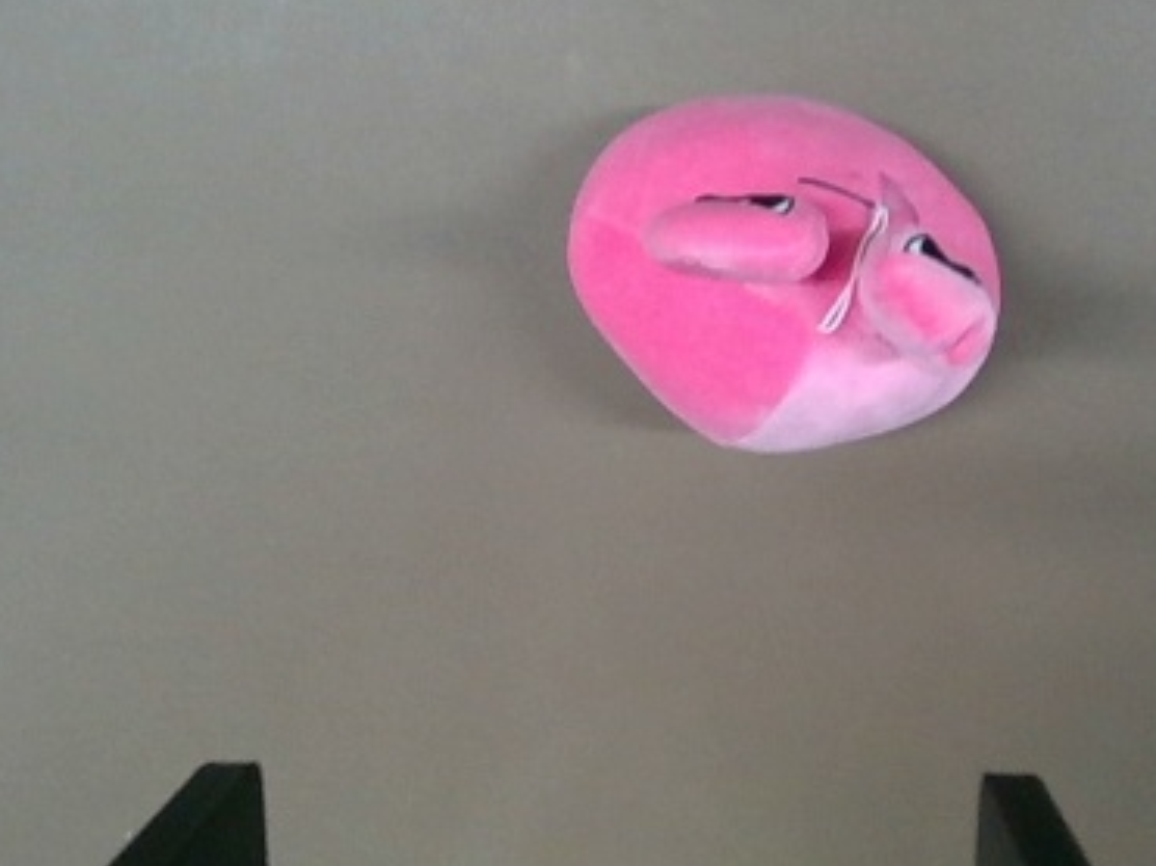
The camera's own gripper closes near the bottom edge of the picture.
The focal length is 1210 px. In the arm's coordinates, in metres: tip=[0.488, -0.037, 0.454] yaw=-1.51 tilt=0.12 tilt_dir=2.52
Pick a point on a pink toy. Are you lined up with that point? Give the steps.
Pink toy: at (783, 263)
Going straight down, the gripper lands at: (731, 405)
Offset right in the image ~ 0.021 m
Offset up in the image ~ 0.061 m
Image right, in the arm's axes = (cos(yaw), sin(yaw)) = (cos(-1.51), sin(-1.51)) = (0.061, -0.998)
Image up, in the arm's axes = (-sin(yaw), cos(yaw)) = (0.998, 0.061)
Move = offset right * image right + offset up * image up = 0.021 * (0.061, -0.998) + 0.061 * (0.998, 0.061) = (0.062, -0.017) m
Target = tip + move = (0.488, -0.037) + (0.062, -0.017) = (0.550, -0.054) m
Length of the move = sqrt(0.062**2 + (-0.017)**2) = 0.064 m
Lined up (within 0.02 m)? 0.064 >= 0.02, so no
